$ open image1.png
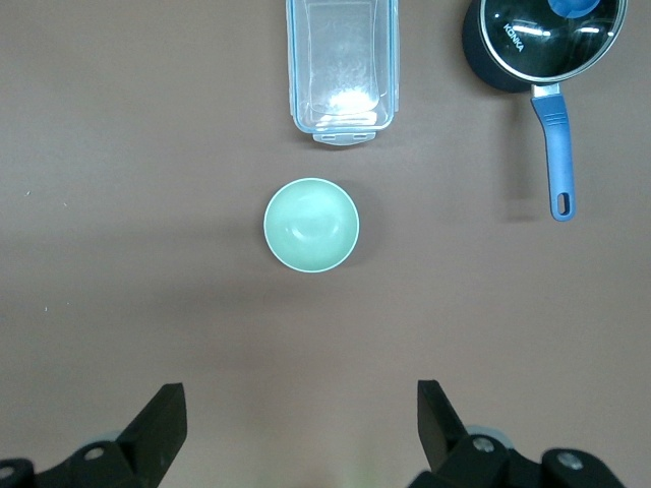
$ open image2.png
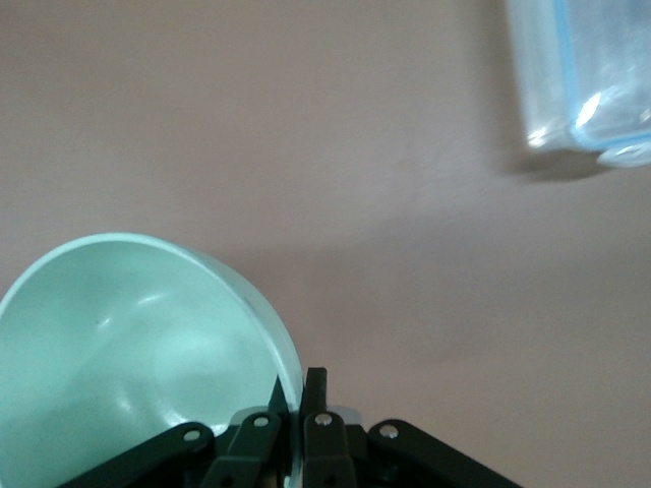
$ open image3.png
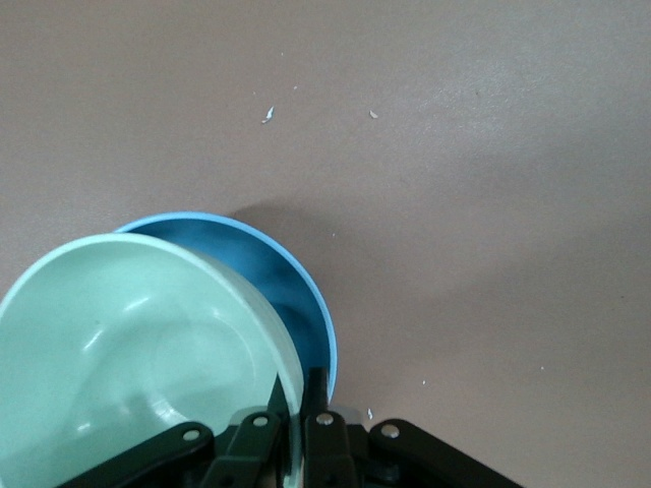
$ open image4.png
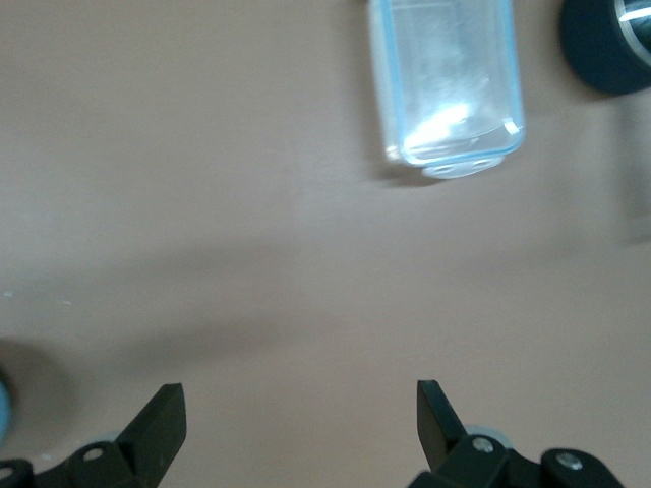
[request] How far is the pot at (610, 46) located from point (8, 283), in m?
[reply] Looks like 0.680 m.
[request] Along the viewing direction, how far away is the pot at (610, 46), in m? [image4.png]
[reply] It's about 0.405 m away.
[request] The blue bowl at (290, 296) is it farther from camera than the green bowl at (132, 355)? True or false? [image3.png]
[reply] True
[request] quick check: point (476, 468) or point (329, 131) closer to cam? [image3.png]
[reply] Closer: point (476, 468)
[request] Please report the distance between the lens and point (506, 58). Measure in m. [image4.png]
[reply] Roughly 0.397 m from the viewpoint.
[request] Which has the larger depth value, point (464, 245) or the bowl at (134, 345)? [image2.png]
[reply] point (464, 245)
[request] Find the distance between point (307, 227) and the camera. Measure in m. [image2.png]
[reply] Around 0.355 m.
